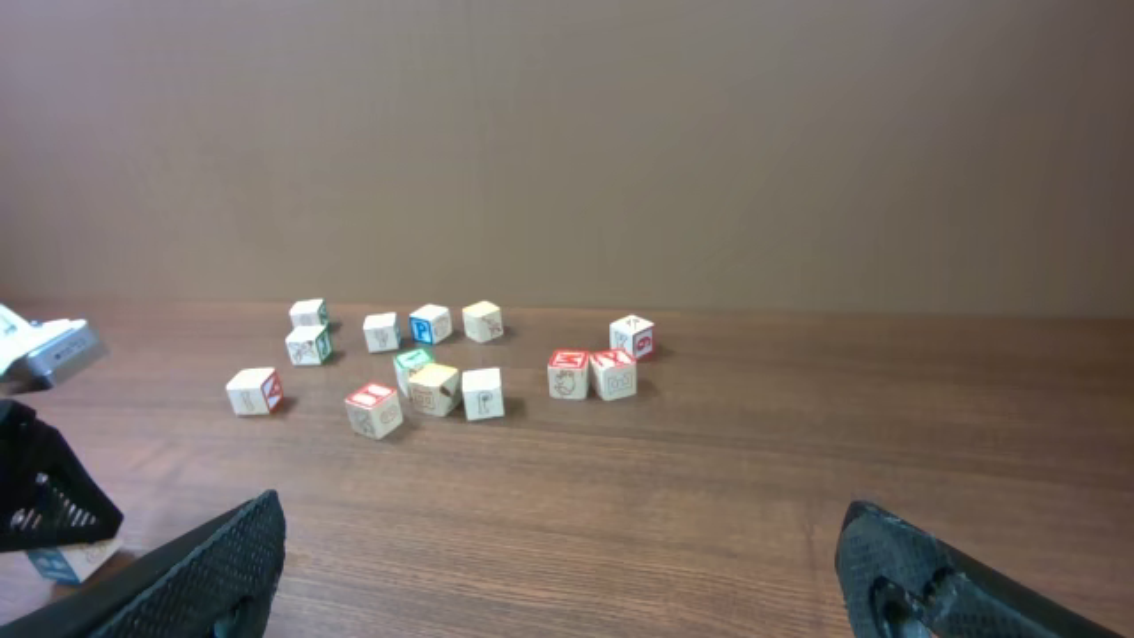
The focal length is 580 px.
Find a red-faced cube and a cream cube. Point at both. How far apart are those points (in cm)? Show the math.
Red-faced cube: pixel (372, 401), depth ≈ 44.0 cm
Cream cube: pixel (254, 389), depth ≈ 47.7 cm
Difference in the image plane ≈ 11.2 cm
Depth difference = 47.7 − 44.0 = 3.7 cm
Straight-line distance = √(difference in the image plane² + depth difference²) = √(11.2² + 3.7²) = 11.8 cm
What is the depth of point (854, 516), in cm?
9.1
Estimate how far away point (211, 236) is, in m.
0.715
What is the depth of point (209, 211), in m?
0.700
